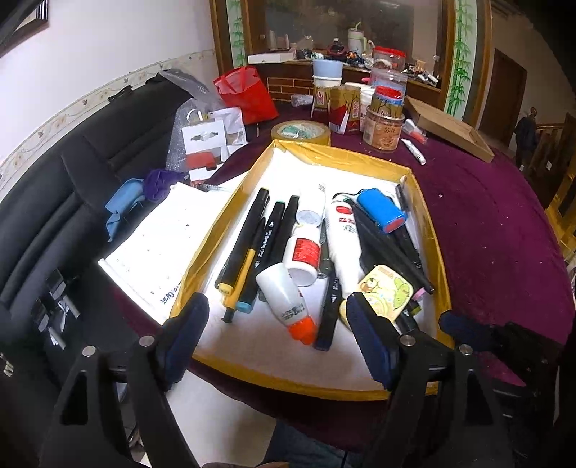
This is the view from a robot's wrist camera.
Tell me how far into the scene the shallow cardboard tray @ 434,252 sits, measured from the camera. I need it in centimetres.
Roughly 19.3 cm.

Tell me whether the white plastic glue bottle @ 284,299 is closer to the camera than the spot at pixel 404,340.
Nope.

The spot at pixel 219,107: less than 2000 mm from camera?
Yep.

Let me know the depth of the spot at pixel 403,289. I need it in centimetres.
Roughly 16.5 cm.

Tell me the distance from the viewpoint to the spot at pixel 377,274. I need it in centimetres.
Roughly 18.0 cm.

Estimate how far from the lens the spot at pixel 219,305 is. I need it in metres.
Roughly 0.188 m.

